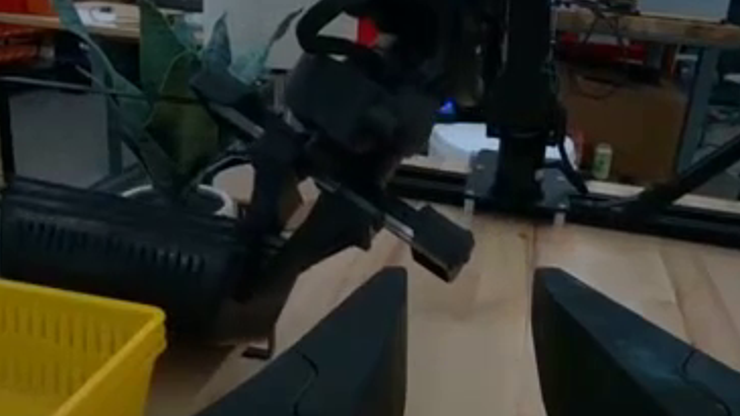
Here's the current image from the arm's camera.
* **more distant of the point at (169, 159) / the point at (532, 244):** point at (532, 244)
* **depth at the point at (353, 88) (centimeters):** 33.5
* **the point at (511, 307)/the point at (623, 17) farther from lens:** point at (623, 17)
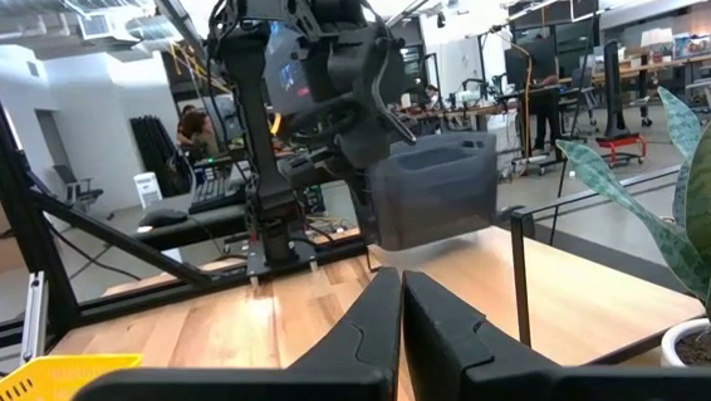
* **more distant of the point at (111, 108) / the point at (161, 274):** point at (111, 108)
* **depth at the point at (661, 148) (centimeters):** 346.4
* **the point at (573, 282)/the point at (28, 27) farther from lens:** point at (28, 27)
